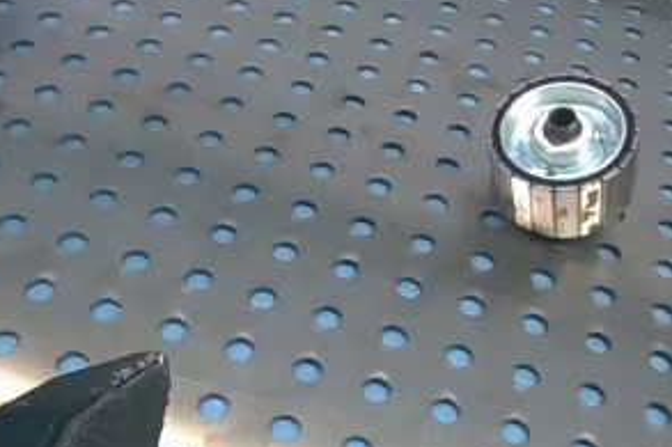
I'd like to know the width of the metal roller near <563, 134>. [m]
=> 0.035 m
